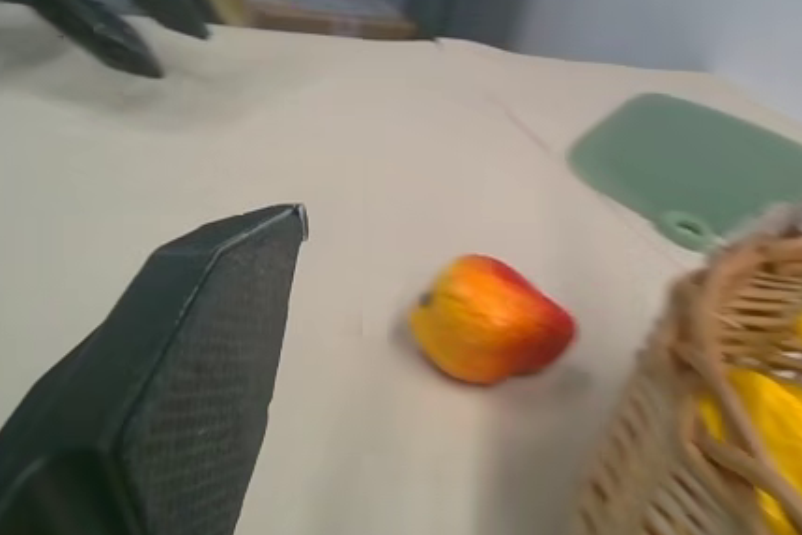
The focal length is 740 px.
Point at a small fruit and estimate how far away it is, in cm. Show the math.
Position in the image: (490, 318)
Edge pixels: (430, 284), (539, 369)
Apparent span = sqrt((539 - 430)^2 + (369 - 284)^2) = 138 px
Physical span: about 6.0 cm
Depth = focal length * physical span / apparent span = 740 * 6.0 / 138 = 32.2 cm
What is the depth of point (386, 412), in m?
0.303
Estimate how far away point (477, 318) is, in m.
0.295
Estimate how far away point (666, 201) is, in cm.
55.9
